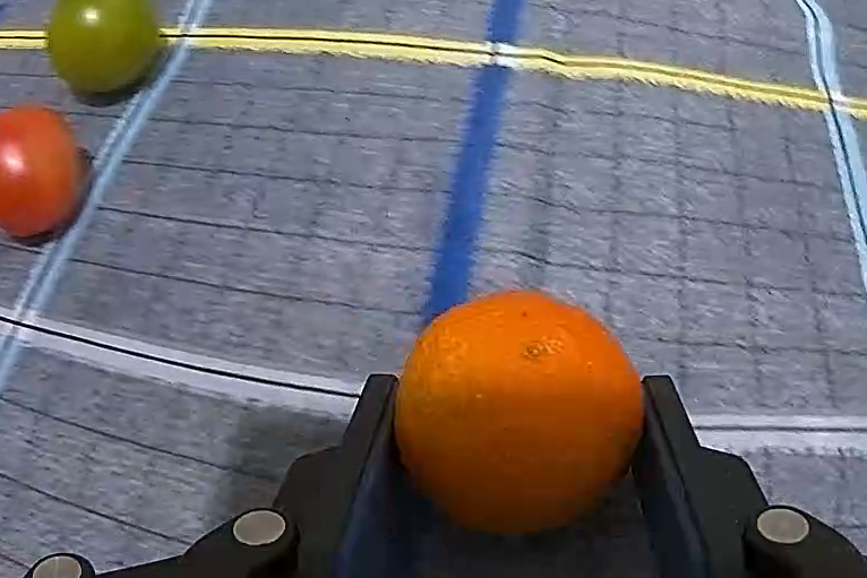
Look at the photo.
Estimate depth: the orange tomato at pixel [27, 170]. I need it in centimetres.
About 14.0 centimetres.
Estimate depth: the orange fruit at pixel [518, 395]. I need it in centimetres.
About 9.8 centimetres.
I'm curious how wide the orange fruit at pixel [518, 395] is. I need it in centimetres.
About 3.8 centimetres.
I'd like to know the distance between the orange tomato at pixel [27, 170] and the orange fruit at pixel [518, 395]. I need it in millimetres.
About 133 millimetres.
